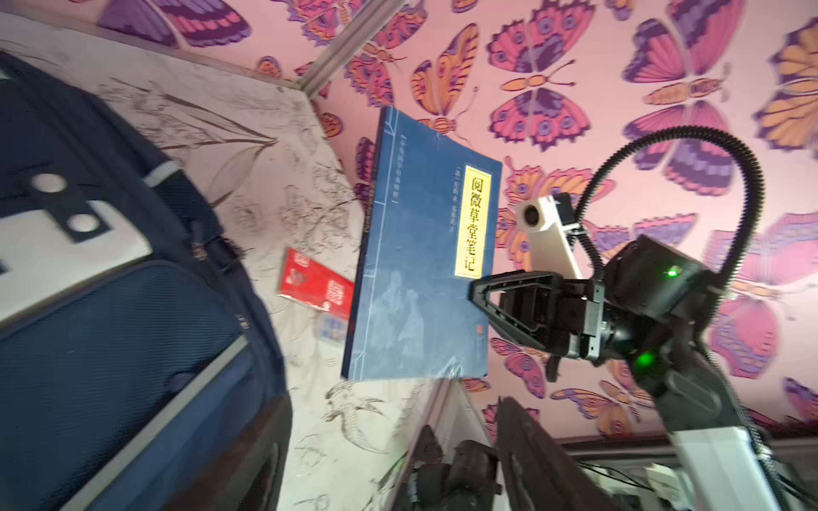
What's the camera depth reading for the bag seen at (x=146, y=407)? 205 millimeters
how long the book seen at (x=419, y=331) in real life 183 millimeters
